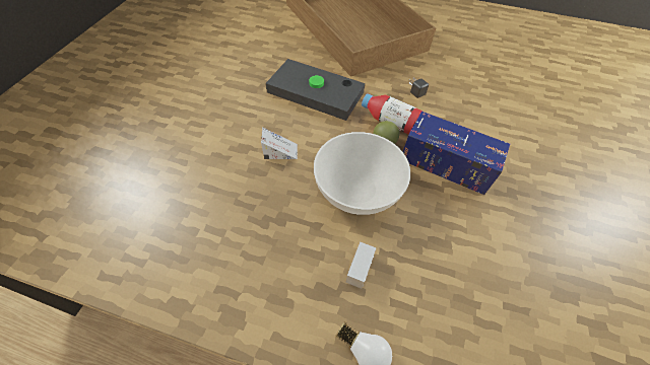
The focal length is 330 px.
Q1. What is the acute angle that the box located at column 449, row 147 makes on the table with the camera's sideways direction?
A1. 29°.

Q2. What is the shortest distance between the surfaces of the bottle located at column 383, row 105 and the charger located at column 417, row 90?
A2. 75 mm.

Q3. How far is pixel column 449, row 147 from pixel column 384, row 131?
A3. 128 mm.

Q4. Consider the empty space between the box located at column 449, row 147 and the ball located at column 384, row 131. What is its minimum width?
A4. 20 mm.

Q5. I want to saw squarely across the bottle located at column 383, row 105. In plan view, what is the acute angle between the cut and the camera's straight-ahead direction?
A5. 33°.

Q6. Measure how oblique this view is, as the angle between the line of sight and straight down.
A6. 35°.

